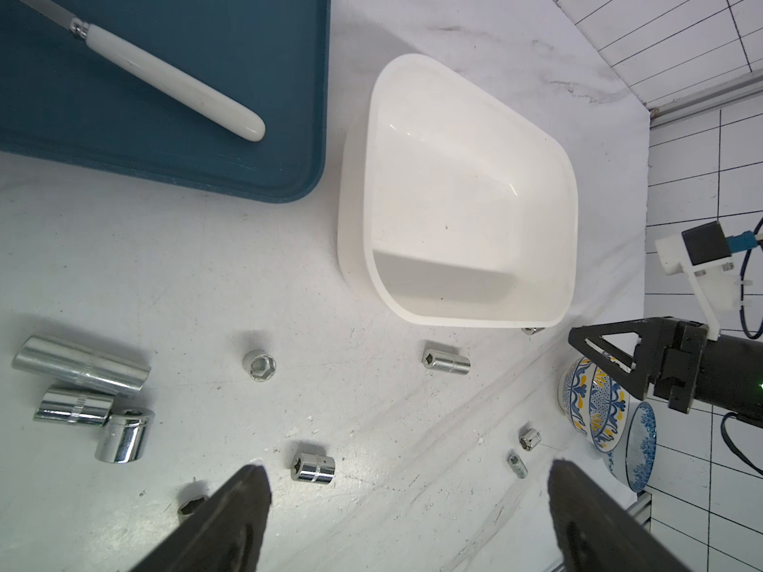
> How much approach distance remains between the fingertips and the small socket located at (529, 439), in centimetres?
Around 21.7 cm to go.
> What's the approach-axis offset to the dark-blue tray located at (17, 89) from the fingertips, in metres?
Still 0.107 m.
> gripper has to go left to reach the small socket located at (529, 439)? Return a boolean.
false
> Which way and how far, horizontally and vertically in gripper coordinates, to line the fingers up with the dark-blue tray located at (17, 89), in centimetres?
It's 17.1 cm to the left and 9.7 cm up.
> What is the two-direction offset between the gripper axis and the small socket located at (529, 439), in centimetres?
Aligning the claw with the small socket located at (529, 439) in the gripper frame takes 16.6 cm to the right and 24.7 cm down.
